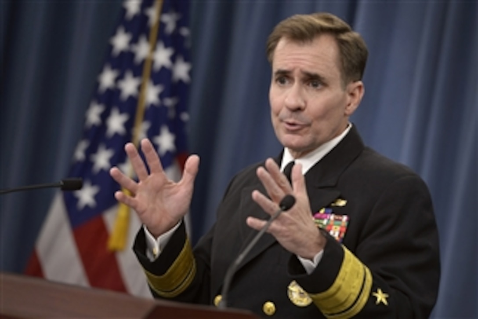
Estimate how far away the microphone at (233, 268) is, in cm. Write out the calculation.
Opposite edges: (291, 195), (217, 307)
True span across the view ≈ 27.3 cm
Span in the image = √((291 - 217)² + (307 - 195)²) = 134 px
Focal length ≈ 1730 px
Depth = focal length × true span / span in the image = 1730 × 27.3 / 134 = 352.5 cm
